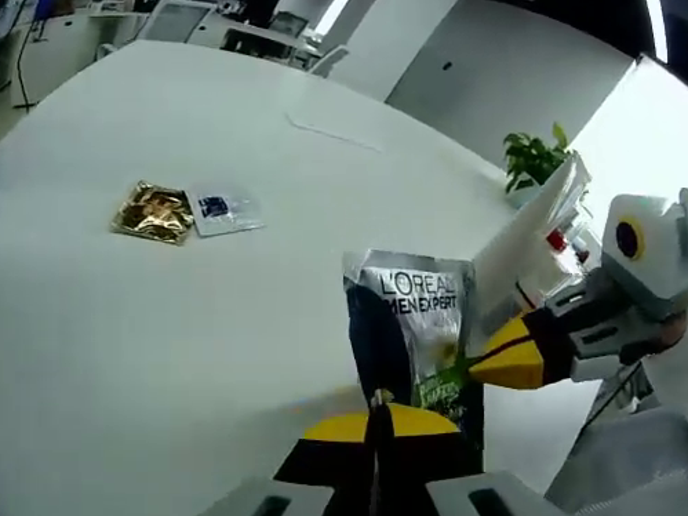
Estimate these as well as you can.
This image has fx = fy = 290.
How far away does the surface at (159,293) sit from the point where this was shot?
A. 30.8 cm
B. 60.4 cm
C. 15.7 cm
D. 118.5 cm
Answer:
C
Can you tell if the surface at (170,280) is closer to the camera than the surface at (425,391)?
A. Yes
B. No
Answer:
B
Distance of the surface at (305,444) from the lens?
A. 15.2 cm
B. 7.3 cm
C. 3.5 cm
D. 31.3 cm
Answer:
B
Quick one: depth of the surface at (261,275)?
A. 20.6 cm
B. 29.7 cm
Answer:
A
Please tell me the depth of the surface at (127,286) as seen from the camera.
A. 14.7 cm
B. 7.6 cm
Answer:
A
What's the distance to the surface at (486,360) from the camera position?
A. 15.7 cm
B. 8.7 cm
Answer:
A
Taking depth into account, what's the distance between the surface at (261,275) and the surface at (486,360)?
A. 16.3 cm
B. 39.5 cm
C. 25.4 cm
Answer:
A
